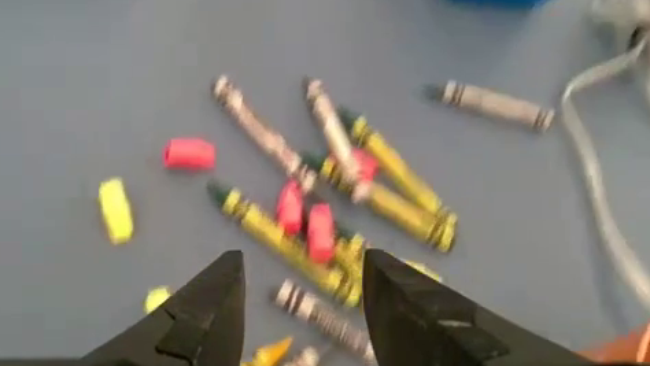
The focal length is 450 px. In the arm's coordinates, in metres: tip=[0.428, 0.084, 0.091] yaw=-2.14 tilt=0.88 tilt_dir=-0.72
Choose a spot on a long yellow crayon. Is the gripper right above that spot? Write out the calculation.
Long yellow crayon: pixel (328, 277)
Spot straight below the gripper: (248, 353)
Gap right in the image ≈ 0.036 m
Gap up in the image ≈ 0.033 m
Image right, in the arm's axes = (cos(yaw), sin(yaw)) = (cos(-2.14), sin(-2.14)) = (-0.539, -0.842)
Image up, in the arm's axes = (-sin(yaw), cos(yaw)) = (0.842, -0.539)
Move = gap right * image right + gap up * image up = 0.036 * (-0.539, -0.842) + 0.033 * (0.842, -0.539) = (0.008, -0.048) m
Goal = tip + move = (0.428, 0.084) + (0.008, -0.048) = (0.436, 0.036) m
Distance to move = sqrt(0.008^2 + (-0.048)^2) = 0.049 m
Lined up (within 0.02 m)? 0.049 >= 0.02, so no
